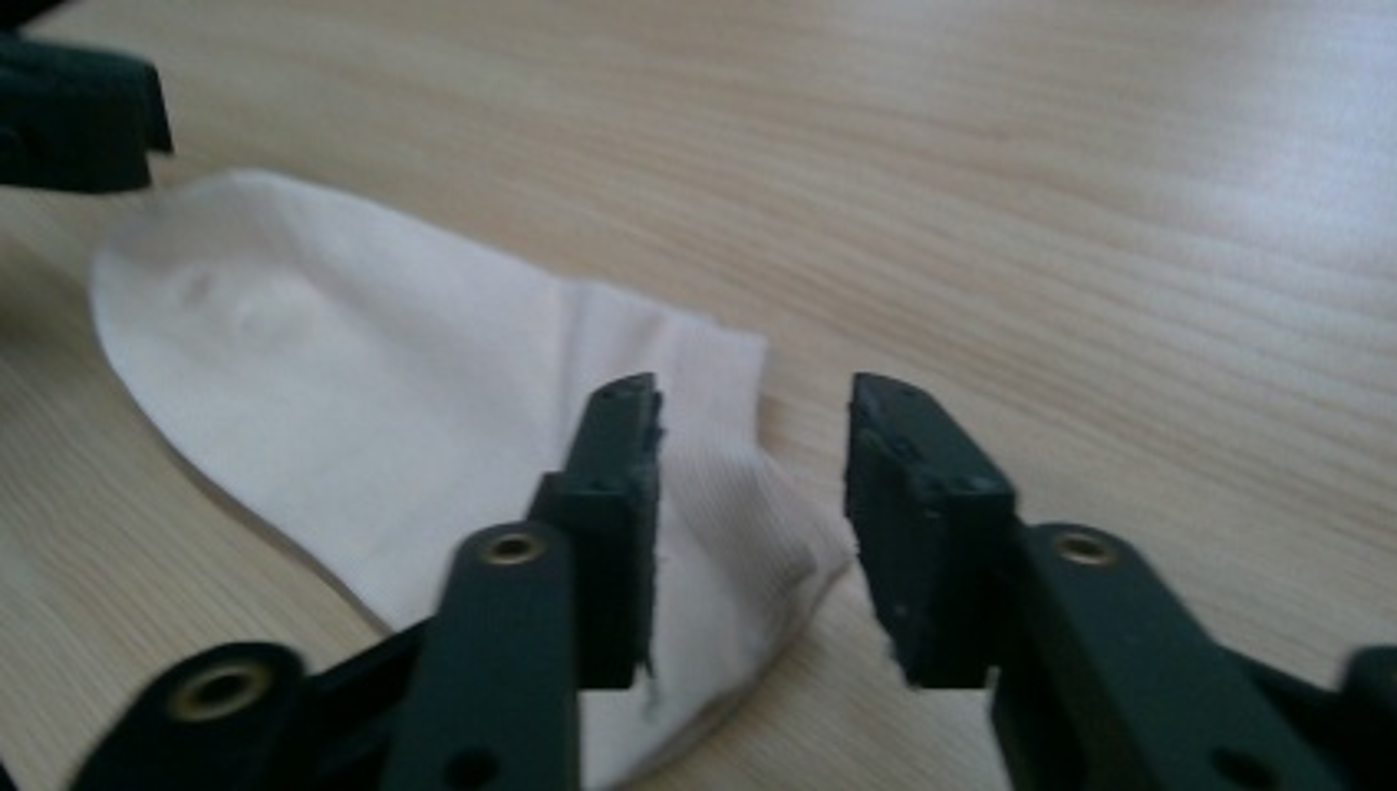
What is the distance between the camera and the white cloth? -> 0.182 metres
